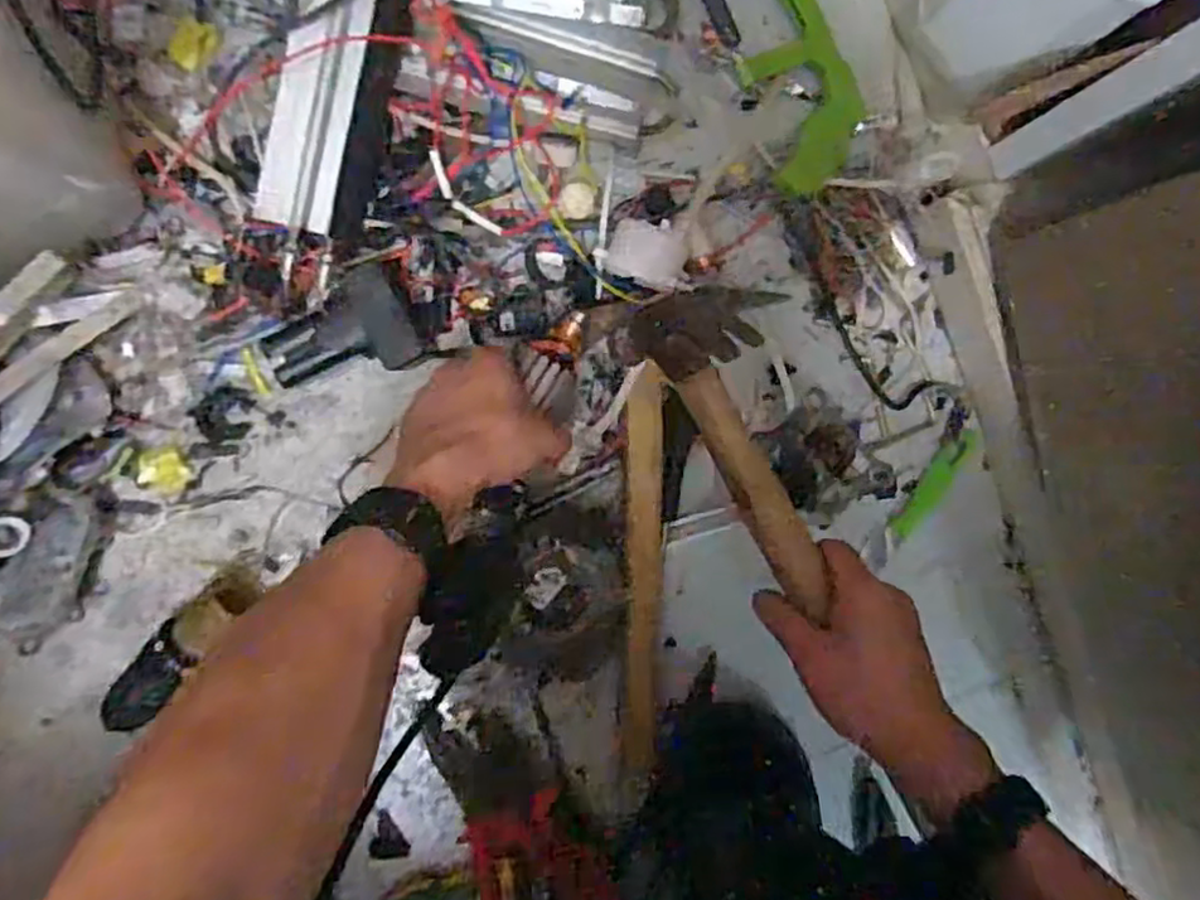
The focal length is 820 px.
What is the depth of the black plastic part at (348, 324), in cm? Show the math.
Edge pixels: (271, 370), (410, 302)
Actual size ≈ 11.2 cm
Size in the image = √((410 - 271)² + (370 - 302)²) = 155 px
Distance from the camera = focal length · actual size / size in the image = 820 · 11.2 / 155 = 59.3 cm
